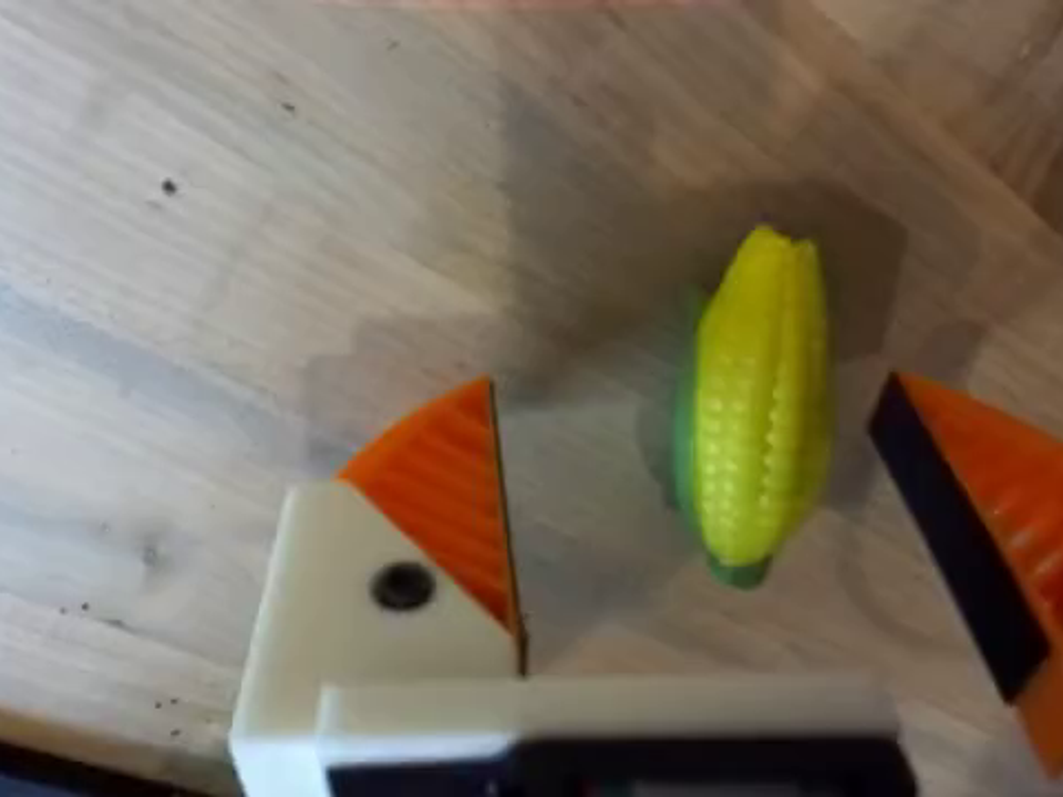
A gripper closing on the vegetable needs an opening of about 1.5in.
